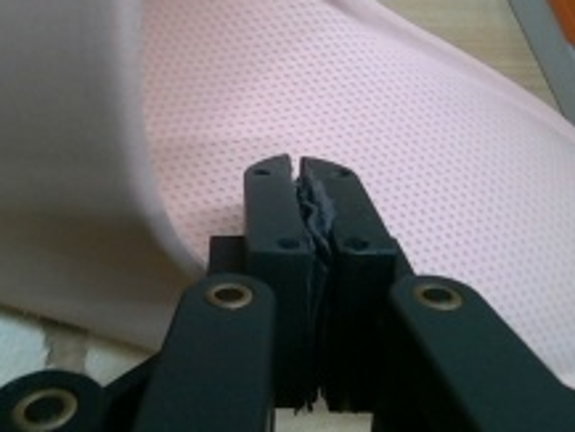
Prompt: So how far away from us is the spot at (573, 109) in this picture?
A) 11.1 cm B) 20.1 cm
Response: B)

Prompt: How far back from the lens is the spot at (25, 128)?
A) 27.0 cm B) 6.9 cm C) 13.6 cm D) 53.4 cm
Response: B)

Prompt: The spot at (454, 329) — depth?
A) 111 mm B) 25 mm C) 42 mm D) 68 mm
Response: D)

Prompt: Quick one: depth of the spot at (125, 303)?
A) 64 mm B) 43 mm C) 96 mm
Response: C)

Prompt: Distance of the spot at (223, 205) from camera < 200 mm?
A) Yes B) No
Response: A)

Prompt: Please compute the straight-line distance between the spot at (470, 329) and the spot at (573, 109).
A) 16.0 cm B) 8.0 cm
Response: A)

